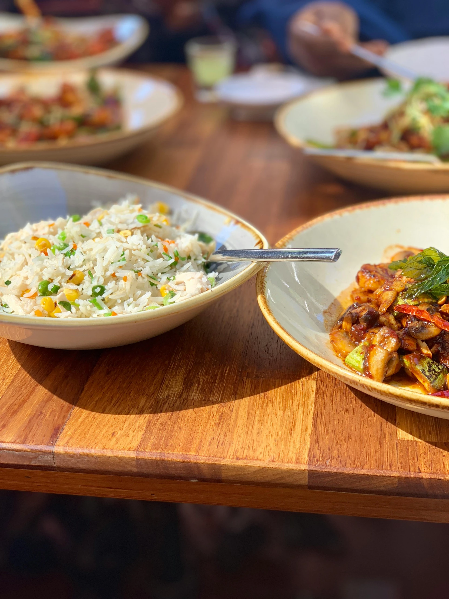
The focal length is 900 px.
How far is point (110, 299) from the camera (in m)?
0.651
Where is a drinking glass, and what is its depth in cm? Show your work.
Position in the image: (210, 63)
Edges: (202, 101), (215, 37)
Size in pixels = √((215 - 202)² + (101 - 37)²) = 65 px
Physical size ≈ 9.8 cm
Distance = focal length · physical size / size in pixels = 900 · 9.8 / 65 = 135.7 cm
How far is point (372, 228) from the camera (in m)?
0.758
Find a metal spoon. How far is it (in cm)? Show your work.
Position in the image: (278, 255)
Edges: (209, 256), (340, 254)
Size in pixels = √((340 - 209)² + (256 - 254)²) = 131 px
Physical size ≈ 9.6 cm
Distance = focal length · physical size / size in pixels = 900 · 9.6 / 131 = 66.0 cm
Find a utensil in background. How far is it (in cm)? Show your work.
Position in the image: (375, 154)
Edges: (304, 150), (441, 160)
Size in pixels = √((441 - 304)² + (160 - 150)²) = 137 px
Physical size ≈ 13.6 cm
Distance = focal length · physical size / size in pixels = 900 · 13.6 / 137 = 89.3 cm
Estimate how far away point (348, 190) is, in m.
0.963
